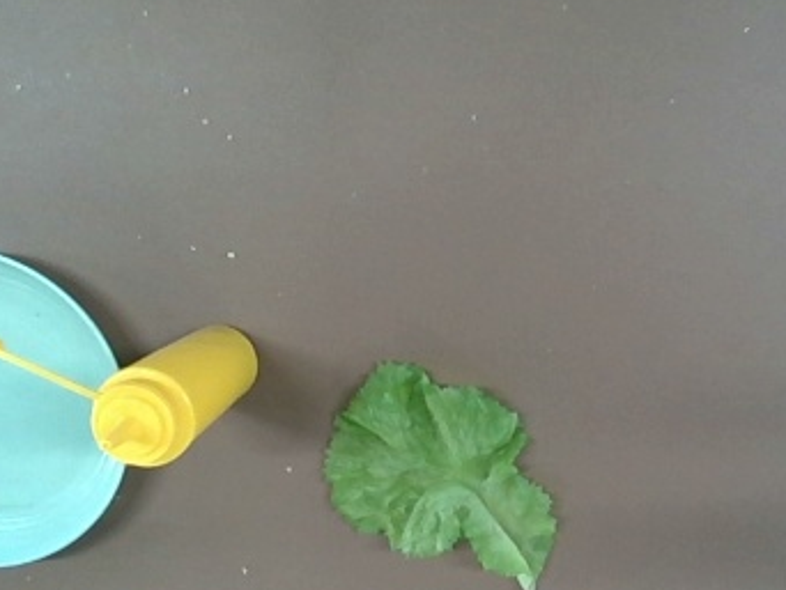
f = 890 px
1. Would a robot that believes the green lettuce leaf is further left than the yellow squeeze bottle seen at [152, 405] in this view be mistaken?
yes
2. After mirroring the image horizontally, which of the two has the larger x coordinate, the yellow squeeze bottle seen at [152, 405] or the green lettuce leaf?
the yellow squeeze bottle
